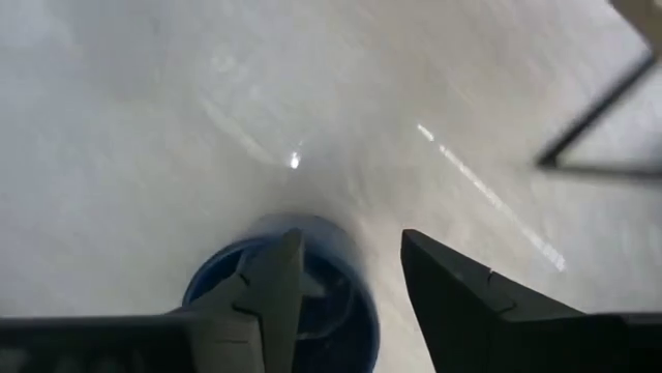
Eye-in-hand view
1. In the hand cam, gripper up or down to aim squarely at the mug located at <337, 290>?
down
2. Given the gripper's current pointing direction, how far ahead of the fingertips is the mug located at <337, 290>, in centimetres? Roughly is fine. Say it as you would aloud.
ten centimetres
